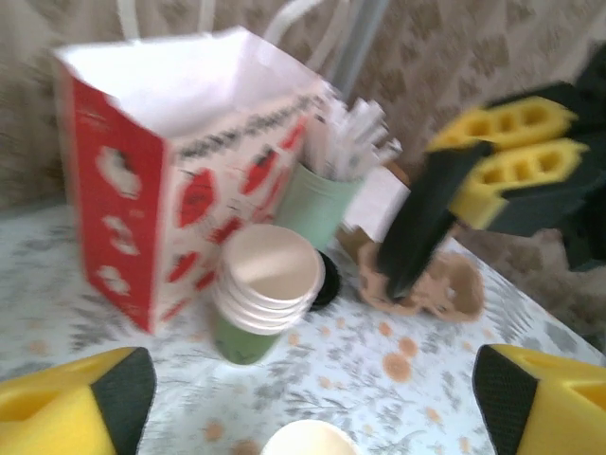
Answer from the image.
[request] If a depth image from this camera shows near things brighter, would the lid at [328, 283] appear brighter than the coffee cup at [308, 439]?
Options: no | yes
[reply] no
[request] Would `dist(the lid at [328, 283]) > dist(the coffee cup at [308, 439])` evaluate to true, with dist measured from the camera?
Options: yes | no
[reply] yes
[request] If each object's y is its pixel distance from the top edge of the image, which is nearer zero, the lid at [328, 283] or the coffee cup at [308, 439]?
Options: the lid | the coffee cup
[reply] the lid
